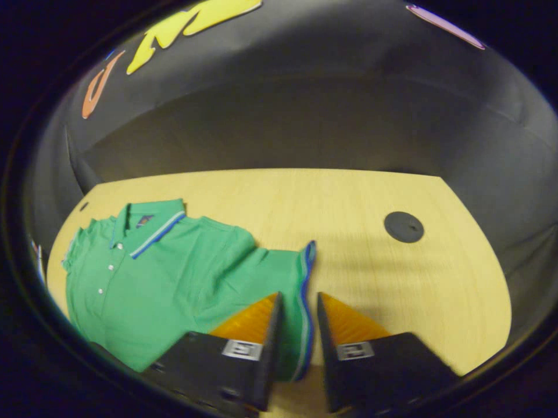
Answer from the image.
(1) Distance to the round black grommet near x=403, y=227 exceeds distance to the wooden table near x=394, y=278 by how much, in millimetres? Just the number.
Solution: 47
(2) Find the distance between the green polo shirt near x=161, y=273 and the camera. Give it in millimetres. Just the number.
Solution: 163
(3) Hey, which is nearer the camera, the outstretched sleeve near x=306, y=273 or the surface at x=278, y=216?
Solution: outstretched sleeve near x=306, y=273
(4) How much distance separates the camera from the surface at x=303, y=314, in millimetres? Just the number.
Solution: 120
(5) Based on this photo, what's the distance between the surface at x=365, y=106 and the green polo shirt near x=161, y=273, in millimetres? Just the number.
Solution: 346
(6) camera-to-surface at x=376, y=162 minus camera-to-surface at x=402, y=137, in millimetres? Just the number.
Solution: 55
